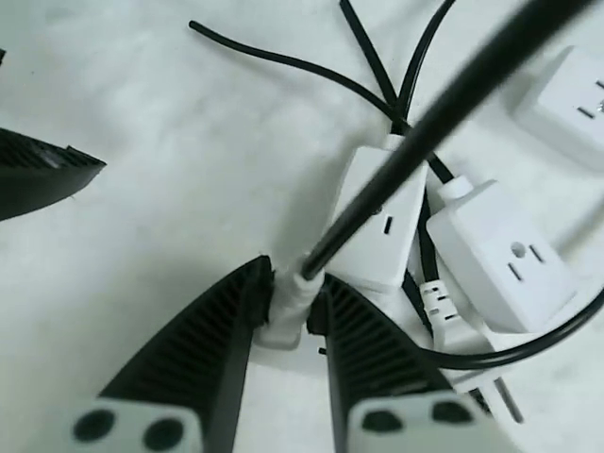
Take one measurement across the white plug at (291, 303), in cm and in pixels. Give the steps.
True span: about 1.2 cm
Opposite edges: (272, 297), (309, 309)
Apparent span = sqrt((309 - 272)^2 + (309 - 297)^2) = 39 px
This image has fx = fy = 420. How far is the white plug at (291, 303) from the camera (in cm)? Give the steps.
Depth = focal length * true span / apparent span = 420 * 1.2 / 39 = 12.9 cm
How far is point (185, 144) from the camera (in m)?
0.163
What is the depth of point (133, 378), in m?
0.086
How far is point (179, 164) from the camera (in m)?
0.161
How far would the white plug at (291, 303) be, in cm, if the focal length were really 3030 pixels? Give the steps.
Depth = focal length * true span / apparent span = 3030 * 1.2 / 39 = 93.2 cm
